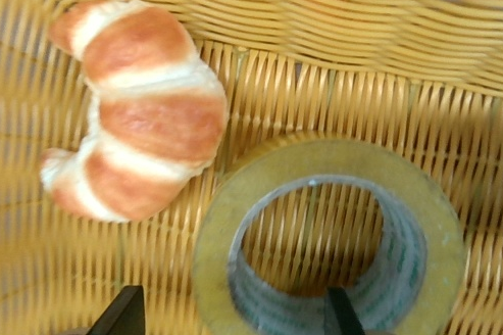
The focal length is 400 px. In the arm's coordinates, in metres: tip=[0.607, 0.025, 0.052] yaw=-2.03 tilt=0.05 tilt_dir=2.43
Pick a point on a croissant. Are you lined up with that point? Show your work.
Croissant: pixel (158, 106)
Where the gripper would land: (234, 311)
Error right in the picture ≈ -0.028 m
Error up in the picture ≈ 0.088 m
Picture right, in the arm's axes = (cos(yaw), sin(yaw)) = (cos(-2.03), sin(-2.03)) = (-0.443, -0.896)
Picture up, in the arm's axes = (-sin(yaw), cos(yaw)) = (0.896, -0.443)
Move = error right · picture right + error up · picture up = -0.028 · (-0.443, -0.896) + 0.088 · (0.896, -0.443) = (0.091, -0.014) m
Target = tip + move = (0.607, 0.025) + (0.091, -0.014) = (0.698, 0.011) m
Distance to move = √(0.091² + (-0.014)²) = 0.092 m
Lined up (within 0.02 m)? 0.092 ≥ 0.02, so no
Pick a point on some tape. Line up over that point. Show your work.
Tape: pixel (269, 327)
Where the gripper would land: (234, 311)
Error right in the picture ≈ 0.015 m
Error up in the picture ≈ -0.014 m
Picture right, in the arm's axes = (cos(yaw), sin(yaw)) = (cos(-2.03), sin(-2.03)) = (-0.443, -0.896)
Picture up, in the arm's axes = (-sin(yaw), cos(yaw)) = (0.896, -0.443)
Move = error right · picture right + error up · picture up = 0.015 · (-0.443, -0.896) + (-0.014) · (0.896, -0.443) = (-0.019, -0.007) m
Target = tip + move = (0.607, 0.025) + (-0.019, -0.007) = (0.588, 0.018) m
Distance to move = √((-0.019)² + (-0.007)²) = 0.02025 m
Lined up already (within 0.02 m)? 0.02025 ≥ 0.02, so no
